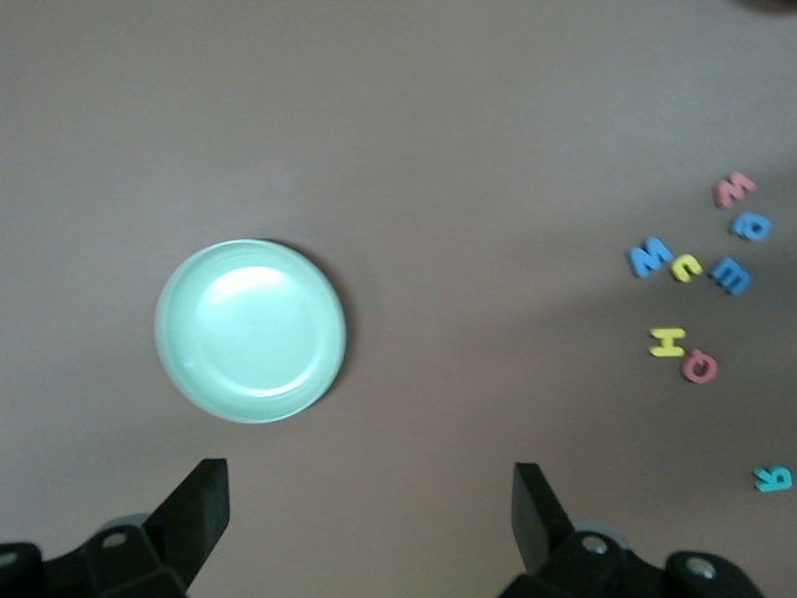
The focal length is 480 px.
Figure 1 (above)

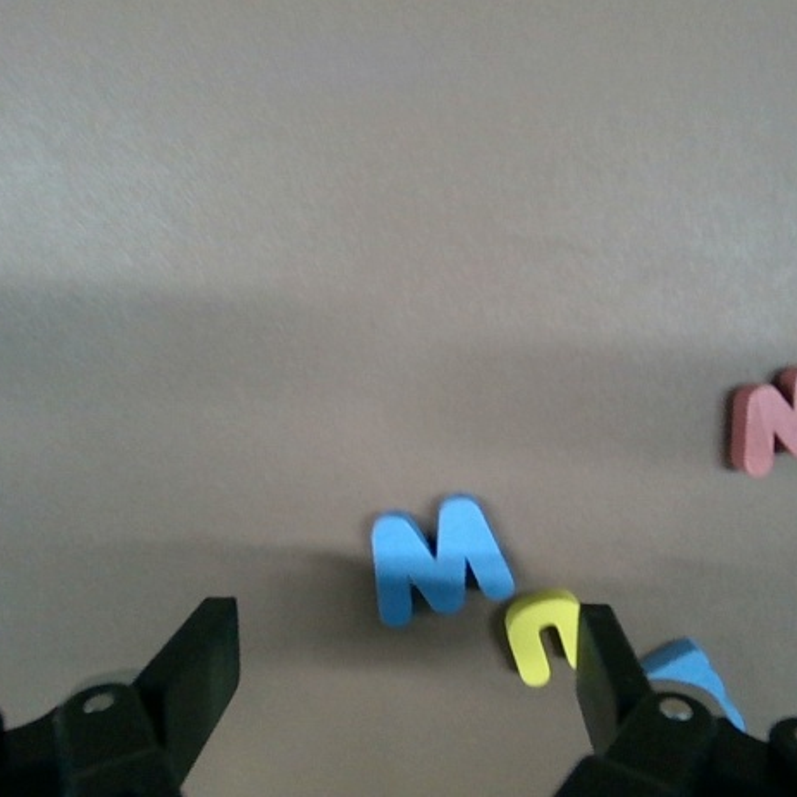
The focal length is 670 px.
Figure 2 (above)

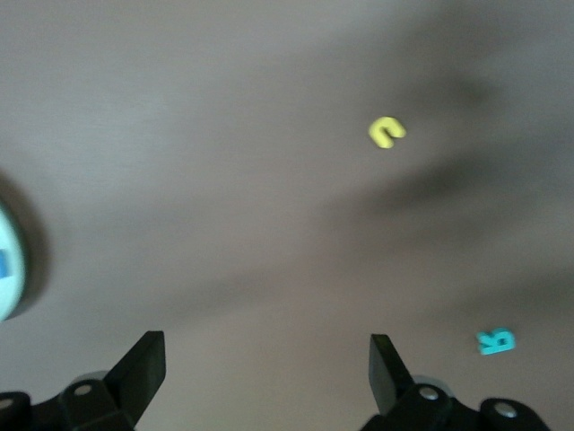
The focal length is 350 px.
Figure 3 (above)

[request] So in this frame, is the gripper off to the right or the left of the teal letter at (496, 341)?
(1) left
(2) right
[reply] 1
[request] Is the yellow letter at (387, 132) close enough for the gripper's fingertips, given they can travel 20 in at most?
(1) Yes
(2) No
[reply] 1
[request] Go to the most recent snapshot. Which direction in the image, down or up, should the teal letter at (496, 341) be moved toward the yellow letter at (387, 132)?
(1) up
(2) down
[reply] 1
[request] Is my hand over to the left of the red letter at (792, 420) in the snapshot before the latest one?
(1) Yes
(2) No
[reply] 1
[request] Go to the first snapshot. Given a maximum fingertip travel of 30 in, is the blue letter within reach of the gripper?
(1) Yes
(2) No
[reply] 1
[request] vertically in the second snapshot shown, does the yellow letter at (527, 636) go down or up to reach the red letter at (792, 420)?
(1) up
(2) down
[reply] 1
